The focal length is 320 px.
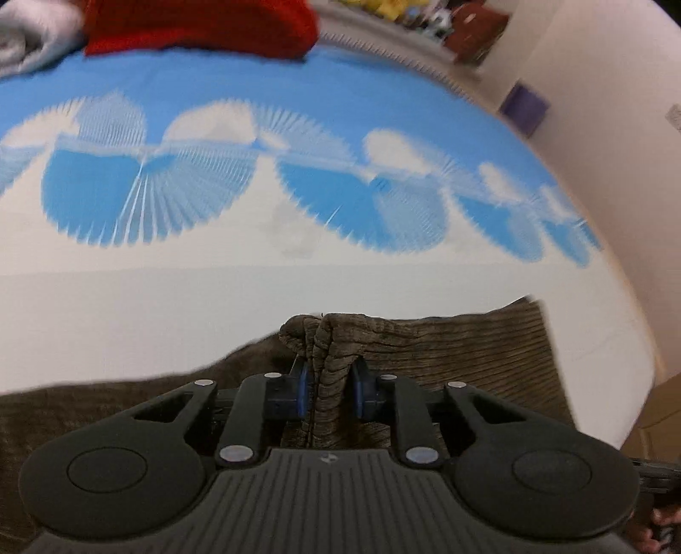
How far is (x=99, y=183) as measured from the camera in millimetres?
258

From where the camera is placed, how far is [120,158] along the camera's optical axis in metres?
0.285

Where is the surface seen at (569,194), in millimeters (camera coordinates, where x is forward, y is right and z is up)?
(826, 806, 309)

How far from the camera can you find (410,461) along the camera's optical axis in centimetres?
5.7

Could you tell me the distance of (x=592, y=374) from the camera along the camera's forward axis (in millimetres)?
373

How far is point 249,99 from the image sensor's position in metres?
0.454

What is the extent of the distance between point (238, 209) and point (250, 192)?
31 mm

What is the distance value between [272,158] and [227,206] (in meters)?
0.111

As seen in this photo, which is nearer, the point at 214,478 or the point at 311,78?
the point at 214,478

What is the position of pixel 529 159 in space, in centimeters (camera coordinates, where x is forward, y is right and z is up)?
(86.8, 66.9, 42.9)

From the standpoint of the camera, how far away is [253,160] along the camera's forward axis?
36.0 cm

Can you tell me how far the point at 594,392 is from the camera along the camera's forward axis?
0.352 m

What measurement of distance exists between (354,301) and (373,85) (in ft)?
2.283

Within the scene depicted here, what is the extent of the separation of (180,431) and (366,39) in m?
1.425

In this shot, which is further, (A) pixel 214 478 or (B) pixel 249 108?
(B) pixel 249 108

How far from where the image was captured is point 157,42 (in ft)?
1.536

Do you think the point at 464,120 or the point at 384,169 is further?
the point at 464,120

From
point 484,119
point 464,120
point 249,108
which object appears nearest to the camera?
point 249,108

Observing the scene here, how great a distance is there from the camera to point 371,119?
1.836ft

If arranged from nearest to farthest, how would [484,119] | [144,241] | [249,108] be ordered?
[144,241] → [249,108] → [484,119]

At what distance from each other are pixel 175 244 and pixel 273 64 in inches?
23.28

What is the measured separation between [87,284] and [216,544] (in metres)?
0.249

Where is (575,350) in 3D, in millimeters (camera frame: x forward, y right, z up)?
(385, 383, -102)
